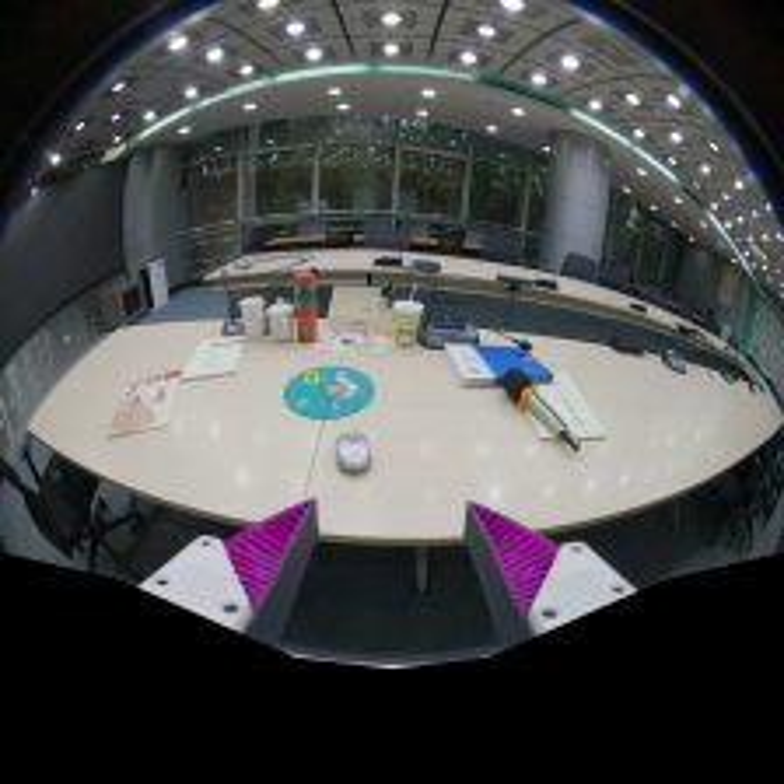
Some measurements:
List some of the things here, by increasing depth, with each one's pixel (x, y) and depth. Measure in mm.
- silver computer mouse: [351, 449]; 541 mm
- white paper booklet: [148, 404]; 623 mm
- black microphone: [519, 386]; 703 mm
- teal round mouse pad: [320, 393]; 716 mm
- white paper booklet: [561, 393]; 773 mm
- white paper booklet: [211, 355]; 836 mm
- blue book: [498, 358]; 877 mm
- white green cup: [407, 316]; 880 mm
- white bottle: [281, 313]; 882 mm
- red bottle: [306, 309]; 887 mm
- round concrete column: [579, 166]; 2705 mm
- black chair: [397, 239]; 3150 mm
- black chair: [575, 267]; 3173 mm
- black chair: [449, 243]; 3176 mm
- black chair: [617, 278]; 3213 mm
- black chair: [498, 246]; 3432 mm
- black chair: [257, 243]; 3843 mm

